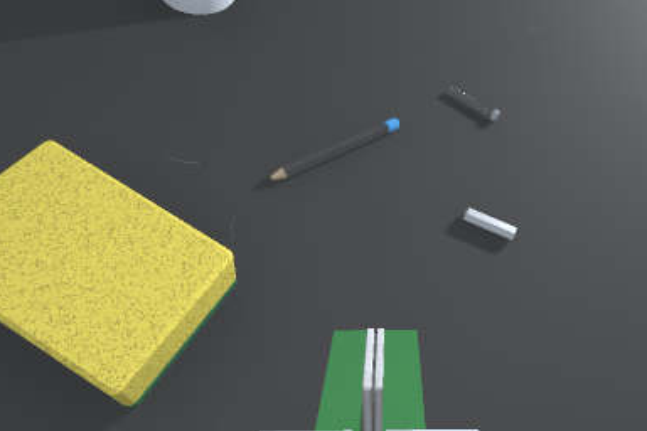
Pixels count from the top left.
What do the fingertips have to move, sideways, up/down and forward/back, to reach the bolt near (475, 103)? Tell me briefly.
Looks like 62 mm right, 45 mm up and 207 mm forward.

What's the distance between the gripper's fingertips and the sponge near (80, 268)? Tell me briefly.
129 mm away.

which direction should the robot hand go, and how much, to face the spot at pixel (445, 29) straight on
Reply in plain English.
Needs 47 mm right and 94 mm up to point at the spot at pixel (445, 29).

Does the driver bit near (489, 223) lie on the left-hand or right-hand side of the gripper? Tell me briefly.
Right, judging by the image.

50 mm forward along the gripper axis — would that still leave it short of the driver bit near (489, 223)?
Yes

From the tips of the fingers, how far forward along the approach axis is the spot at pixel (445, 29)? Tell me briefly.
Roughly 268 mm ahead of the tips.

